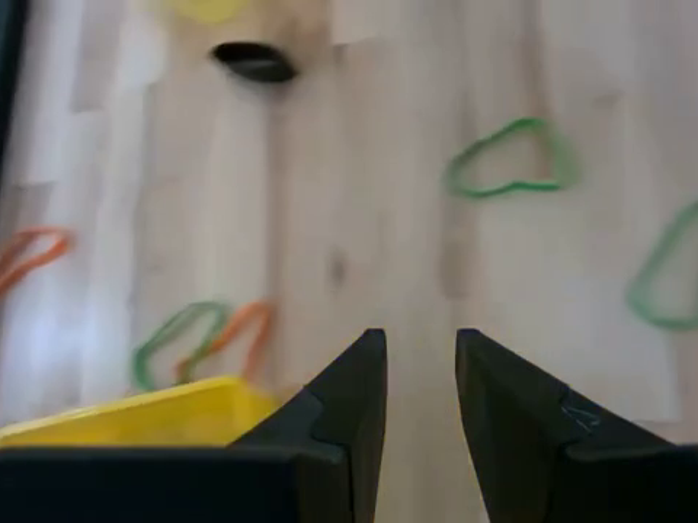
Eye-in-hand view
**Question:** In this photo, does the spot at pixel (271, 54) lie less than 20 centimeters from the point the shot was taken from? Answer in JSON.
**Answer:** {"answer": false}

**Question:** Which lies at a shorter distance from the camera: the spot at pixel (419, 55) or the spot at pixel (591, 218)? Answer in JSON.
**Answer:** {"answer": "spot at pixel (591, 218)"}

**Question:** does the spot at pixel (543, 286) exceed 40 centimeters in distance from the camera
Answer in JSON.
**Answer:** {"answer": false}

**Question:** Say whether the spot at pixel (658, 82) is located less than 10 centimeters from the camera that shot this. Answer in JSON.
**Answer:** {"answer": false}

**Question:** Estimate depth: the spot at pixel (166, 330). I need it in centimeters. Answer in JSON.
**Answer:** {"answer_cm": 30.9}

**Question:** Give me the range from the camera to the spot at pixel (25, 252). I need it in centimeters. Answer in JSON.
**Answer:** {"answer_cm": 36.0}

